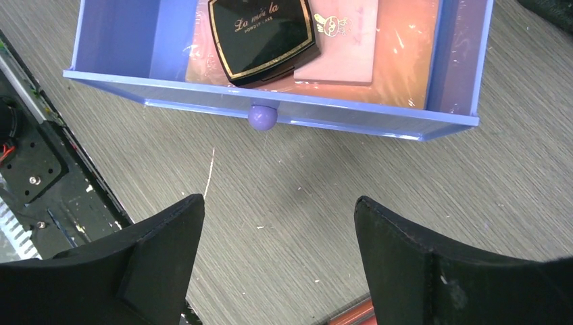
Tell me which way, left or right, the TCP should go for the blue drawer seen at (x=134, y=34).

left

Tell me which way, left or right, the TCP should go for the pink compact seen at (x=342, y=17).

right

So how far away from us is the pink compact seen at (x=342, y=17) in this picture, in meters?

0.198 meters

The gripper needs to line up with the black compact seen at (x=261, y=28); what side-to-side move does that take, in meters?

left: 0.010 meters

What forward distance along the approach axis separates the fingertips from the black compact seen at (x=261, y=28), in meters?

0.102 meters

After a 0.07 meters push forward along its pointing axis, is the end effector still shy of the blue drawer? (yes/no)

yes

